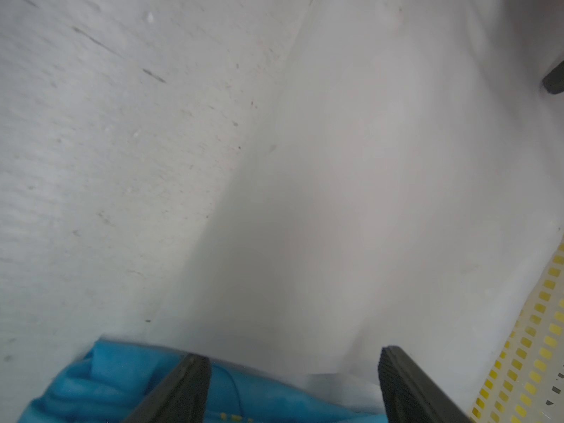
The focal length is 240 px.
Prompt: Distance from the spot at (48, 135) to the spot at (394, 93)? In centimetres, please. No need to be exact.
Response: about 14 cm

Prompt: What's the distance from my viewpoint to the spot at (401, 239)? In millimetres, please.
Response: about 148 mm

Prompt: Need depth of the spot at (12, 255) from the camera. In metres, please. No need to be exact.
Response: about 0.07 m

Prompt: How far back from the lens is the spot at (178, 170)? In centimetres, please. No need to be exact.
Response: about 9 cm

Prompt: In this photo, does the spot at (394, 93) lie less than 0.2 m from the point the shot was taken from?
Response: yes

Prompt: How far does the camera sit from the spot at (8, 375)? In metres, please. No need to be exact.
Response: about 0.07 m

